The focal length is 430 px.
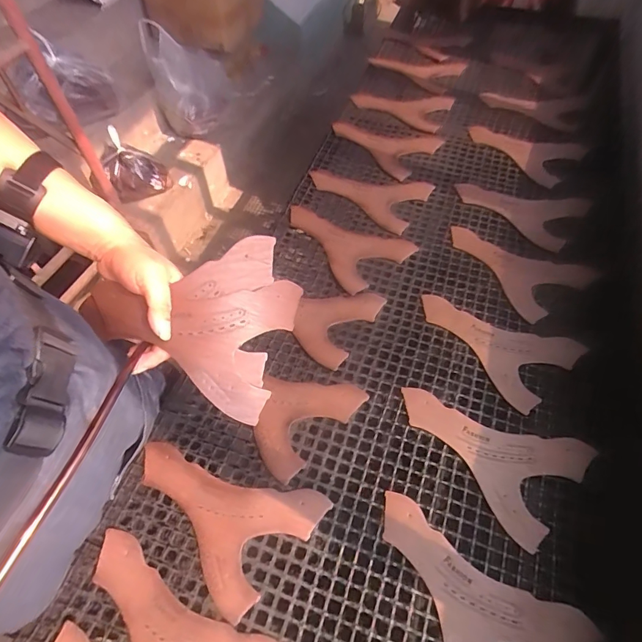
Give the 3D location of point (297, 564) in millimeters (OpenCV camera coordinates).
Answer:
(-26, 271, 480)

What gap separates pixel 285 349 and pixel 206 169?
1.35 metres

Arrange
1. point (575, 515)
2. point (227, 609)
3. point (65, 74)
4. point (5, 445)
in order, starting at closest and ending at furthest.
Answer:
point (5, 445)
point (227, 609)
point (575, 515)
point (65, 74)

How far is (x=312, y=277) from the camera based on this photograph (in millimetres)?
727

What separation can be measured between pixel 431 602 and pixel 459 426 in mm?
201

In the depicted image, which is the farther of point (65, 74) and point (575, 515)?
point (65, 74)

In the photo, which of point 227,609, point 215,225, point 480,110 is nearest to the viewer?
point 227,609

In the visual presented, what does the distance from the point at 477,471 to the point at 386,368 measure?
173 mm

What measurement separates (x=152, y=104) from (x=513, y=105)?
1377 mm

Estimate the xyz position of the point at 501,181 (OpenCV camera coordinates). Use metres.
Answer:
(0.376, -0.289, 0.896)

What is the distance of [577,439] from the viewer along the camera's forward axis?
1.814 feet

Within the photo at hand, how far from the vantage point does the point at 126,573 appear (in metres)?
0.47

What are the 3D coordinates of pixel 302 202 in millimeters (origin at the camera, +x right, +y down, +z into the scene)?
(-36, -228, 827)

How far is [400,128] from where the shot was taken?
0.96m

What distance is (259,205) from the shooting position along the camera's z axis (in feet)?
6.08

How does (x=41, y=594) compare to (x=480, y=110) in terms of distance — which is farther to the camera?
(x=480, y=110)

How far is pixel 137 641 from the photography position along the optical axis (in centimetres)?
43.8

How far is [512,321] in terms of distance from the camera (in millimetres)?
668

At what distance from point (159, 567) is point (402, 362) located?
1.278 feet

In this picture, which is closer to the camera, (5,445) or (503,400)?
(5,445)

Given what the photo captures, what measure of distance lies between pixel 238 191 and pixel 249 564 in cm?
169.5

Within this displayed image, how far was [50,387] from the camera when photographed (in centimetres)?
30.0

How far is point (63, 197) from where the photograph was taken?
1.346ft
